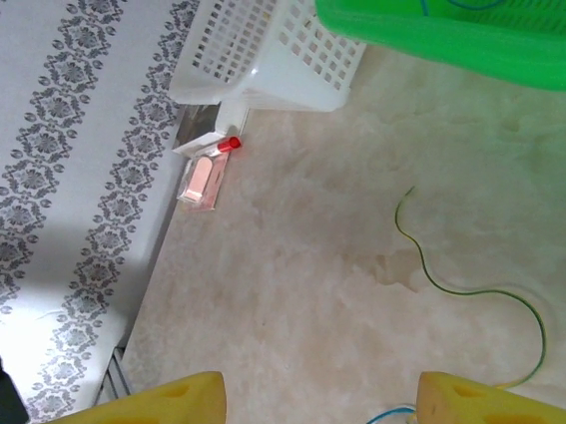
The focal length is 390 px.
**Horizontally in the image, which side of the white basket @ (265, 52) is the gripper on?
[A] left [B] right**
[B]

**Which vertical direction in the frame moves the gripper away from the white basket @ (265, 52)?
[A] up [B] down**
[B]

